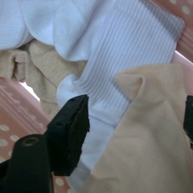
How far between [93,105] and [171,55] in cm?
8.6

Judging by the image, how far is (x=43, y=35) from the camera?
0.524 feet

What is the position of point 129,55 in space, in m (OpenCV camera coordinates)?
(0.030, -0.037, 0.155)

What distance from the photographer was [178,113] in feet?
0.473

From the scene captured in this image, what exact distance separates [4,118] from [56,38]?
0.103 m

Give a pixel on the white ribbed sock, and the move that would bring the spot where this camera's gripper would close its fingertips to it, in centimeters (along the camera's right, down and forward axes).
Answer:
(120, 52), offset (-0.3, -4.6, 4.5)

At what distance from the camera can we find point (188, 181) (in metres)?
0.126

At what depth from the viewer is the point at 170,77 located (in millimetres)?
146

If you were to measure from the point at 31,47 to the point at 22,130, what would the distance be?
0.282 ft

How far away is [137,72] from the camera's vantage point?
5.68 inches

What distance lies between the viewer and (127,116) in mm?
147

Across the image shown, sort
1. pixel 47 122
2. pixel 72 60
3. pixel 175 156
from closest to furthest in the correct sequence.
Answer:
pixel 175 156, pixel 72 60, pixel 47 122

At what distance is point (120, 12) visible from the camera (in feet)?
0.508

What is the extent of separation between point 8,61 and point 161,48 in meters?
0.152

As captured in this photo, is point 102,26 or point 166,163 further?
point 102,26

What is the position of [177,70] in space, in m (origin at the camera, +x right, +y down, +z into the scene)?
(0.071, -0.023, 0.146)

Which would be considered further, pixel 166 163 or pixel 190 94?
pixel 190 94

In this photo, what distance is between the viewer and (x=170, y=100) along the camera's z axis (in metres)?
0.142

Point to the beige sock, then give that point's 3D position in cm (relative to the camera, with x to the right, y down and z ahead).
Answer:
(152, 153), at (4.7, 4.7, 14.1)
